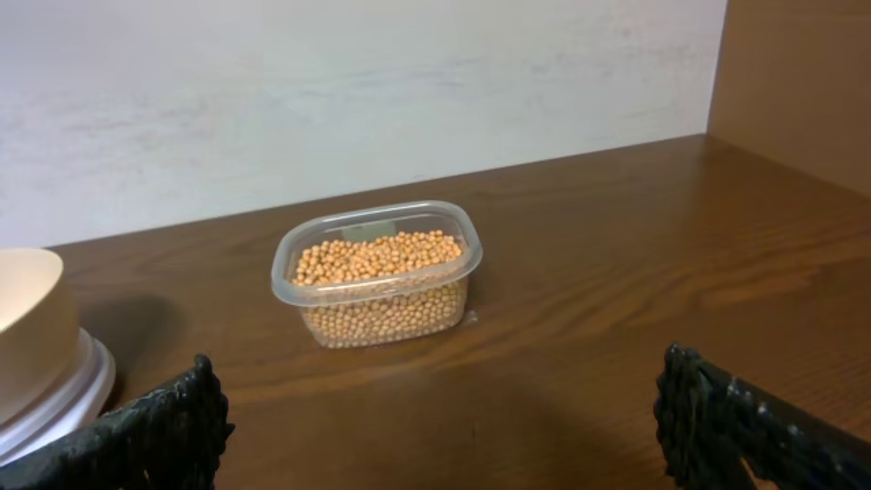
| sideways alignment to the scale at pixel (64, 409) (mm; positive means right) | -246 |
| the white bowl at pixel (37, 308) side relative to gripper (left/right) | left |
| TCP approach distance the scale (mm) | 146 |
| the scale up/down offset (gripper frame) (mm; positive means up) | -151 |
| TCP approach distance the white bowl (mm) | 155 |
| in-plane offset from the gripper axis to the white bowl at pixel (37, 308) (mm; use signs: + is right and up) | -244, -78 |
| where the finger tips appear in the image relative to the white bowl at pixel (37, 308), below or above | below |
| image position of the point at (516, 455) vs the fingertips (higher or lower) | lower |
